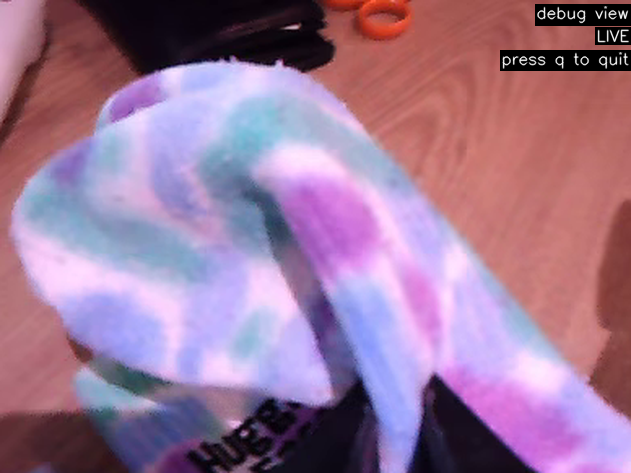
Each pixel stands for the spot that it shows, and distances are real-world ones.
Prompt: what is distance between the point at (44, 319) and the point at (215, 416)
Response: Roughly 7.6 centimeters

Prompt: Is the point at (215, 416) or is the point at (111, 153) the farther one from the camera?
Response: The point at (215, 416)

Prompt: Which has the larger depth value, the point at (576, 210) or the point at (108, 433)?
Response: The point at (576, 210)

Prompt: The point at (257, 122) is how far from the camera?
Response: Roughly 12.5 centimeters

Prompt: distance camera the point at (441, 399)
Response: Roughly 11.5 centimeters

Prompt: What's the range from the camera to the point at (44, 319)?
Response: Roughly 25.6 centimeters

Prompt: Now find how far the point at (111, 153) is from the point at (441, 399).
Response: Roughly 7.0 centimeters

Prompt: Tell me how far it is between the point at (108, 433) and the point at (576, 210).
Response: Roughly 20.7 centimeters

